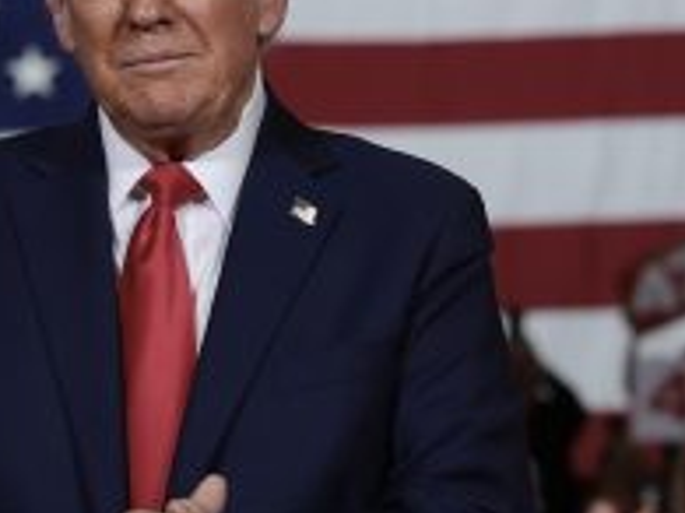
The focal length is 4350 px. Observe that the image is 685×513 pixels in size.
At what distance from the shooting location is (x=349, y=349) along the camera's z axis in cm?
250

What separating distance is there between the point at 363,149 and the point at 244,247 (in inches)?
5.4

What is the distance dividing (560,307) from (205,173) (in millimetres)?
10523

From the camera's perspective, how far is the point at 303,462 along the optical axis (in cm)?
247

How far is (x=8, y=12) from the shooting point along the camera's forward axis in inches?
529

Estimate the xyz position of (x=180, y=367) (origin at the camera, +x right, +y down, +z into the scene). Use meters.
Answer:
(-0.09, 0.06, 2.49)

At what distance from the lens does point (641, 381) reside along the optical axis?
11.1 meters

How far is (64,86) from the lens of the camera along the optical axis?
1340 centimetres

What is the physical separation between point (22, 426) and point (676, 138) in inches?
420

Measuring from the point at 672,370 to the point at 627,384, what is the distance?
1098mm

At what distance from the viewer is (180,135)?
250 centimetres

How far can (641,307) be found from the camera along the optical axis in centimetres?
1200

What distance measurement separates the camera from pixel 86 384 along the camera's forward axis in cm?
247

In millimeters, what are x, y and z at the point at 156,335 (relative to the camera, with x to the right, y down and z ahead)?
(-107, 45, 2495)

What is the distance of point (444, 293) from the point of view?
2546mm

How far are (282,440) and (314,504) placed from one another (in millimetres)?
41

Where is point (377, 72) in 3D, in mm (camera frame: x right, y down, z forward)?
(106, -556, 13124)

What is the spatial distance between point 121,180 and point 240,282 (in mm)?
104
